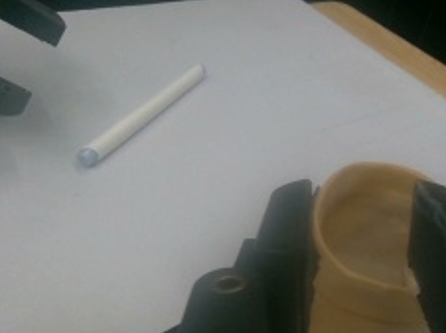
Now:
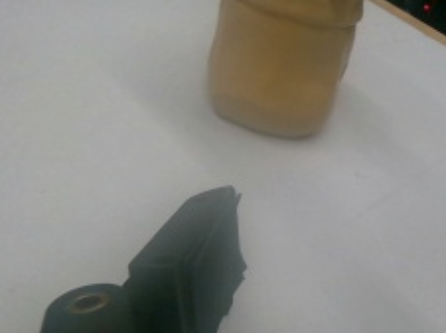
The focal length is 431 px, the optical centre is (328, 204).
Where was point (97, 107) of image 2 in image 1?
out of view
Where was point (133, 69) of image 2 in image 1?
hidden
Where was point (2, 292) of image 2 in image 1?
out of view
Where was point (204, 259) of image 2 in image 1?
on the gripper
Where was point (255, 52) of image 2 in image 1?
out of view
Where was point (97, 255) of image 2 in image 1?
out of view
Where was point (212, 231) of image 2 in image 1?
on the gripper
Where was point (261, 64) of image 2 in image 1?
out of view
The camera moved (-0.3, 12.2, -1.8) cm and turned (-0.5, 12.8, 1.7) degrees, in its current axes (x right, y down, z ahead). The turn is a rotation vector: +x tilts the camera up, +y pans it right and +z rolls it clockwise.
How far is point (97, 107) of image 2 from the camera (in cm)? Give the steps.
In image 1: out of view, so can't triangulate
Depth by eye ≈ 19.7 cm
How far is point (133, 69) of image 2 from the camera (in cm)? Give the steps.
In image 1: hidden, so can't triangulate
Depth by eye ≈ 22.7 cm
